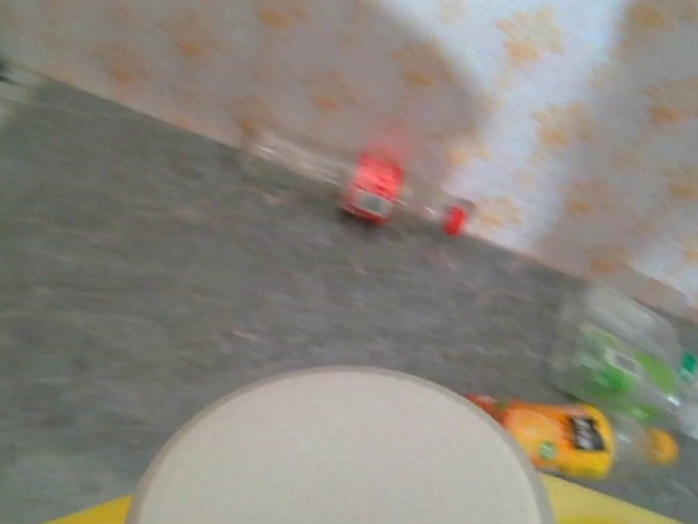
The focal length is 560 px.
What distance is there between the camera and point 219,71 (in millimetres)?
557

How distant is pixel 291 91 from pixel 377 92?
87 millimetres

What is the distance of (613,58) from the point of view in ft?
1.55

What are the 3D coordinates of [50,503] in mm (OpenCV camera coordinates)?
(-199, 161, 358)

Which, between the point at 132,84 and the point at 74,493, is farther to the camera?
the point at 132,84

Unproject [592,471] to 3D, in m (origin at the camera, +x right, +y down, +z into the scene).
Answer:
(0.200, 0.172, 0.452)

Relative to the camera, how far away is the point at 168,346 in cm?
44.9

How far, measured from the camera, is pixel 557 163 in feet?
1.83

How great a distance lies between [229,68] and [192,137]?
88 mm

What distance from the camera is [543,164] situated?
56.2cm

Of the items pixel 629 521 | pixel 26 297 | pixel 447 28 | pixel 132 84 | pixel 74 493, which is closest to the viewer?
pixel 629 521

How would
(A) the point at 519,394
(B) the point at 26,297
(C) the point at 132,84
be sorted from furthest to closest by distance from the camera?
(C) the point at 132,84
(A) the point at 519,394
(B) the point at 26,297

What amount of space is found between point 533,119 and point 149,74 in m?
0.39

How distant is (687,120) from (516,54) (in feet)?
0.54

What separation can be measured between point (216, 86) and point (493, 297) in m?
0.36

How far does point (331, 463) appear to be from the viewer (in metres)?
0.06

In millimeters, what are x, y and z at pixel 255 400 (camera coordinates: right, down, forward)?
(-11, 16, 63)

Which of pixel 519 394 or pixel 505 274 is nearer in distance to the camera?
pixel 519 394

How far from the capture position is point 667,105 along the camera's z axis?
492 millimetres

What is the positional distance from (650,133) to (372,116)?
0.26m

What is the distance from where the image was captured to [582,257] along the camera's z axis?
0.64 metres

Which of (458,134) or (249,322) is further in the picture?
(458,134)

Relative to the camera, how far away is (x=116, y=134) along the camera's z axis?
0.56 m
